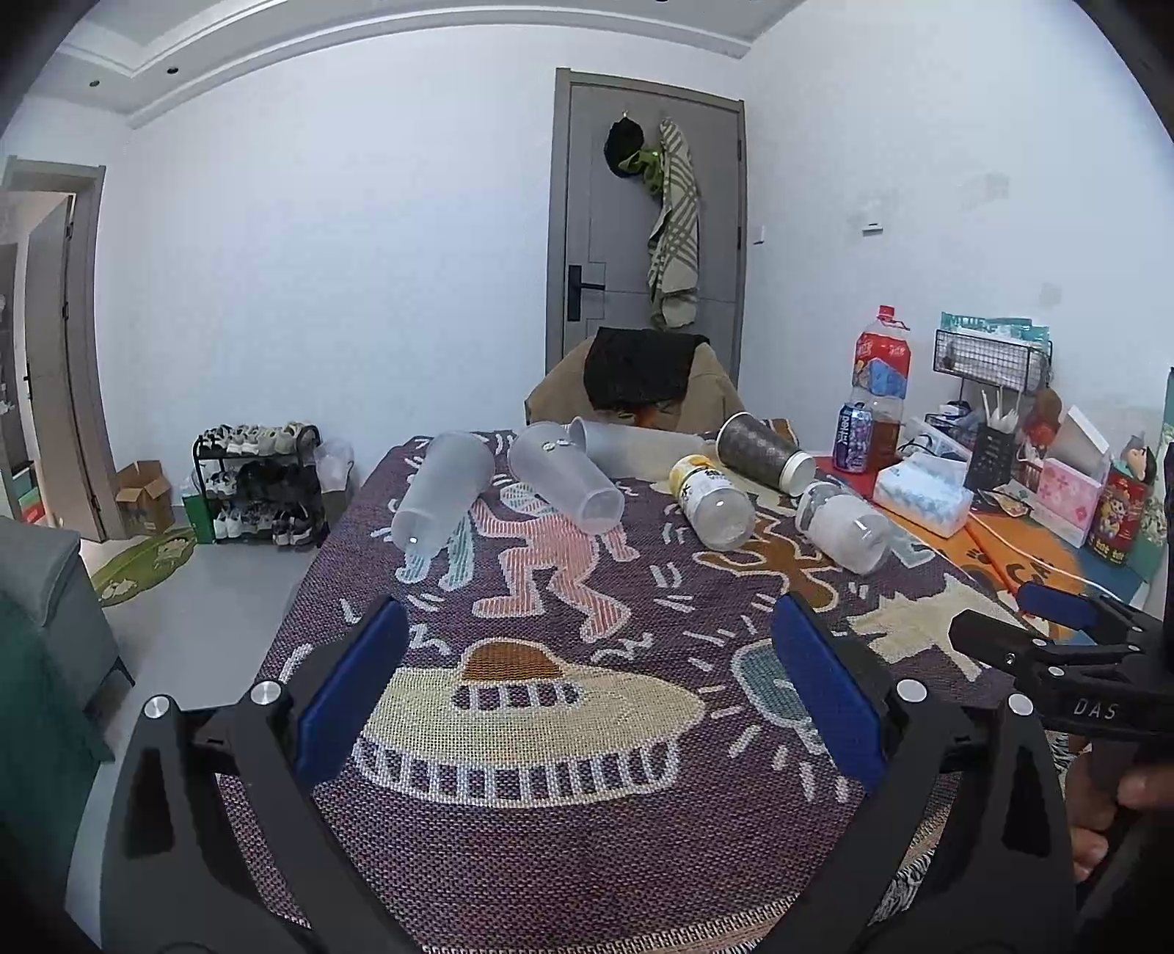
Which way, closer to the camera or farther from it, must the patterned cloth at (588, 756) be carried to arrive at the frosted cup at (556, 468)?
[A] closer
[B] farther
Answer: B
Which way in the image, up or down, should the robot move the frosted cup to put it at the patterned cloth at (588, 756)?
[A] up
[B] down
Answer: B
If the fingers spread to 3cm, is the frosted cup too wide for them?
[A] Yes
[B] No
Answer: A
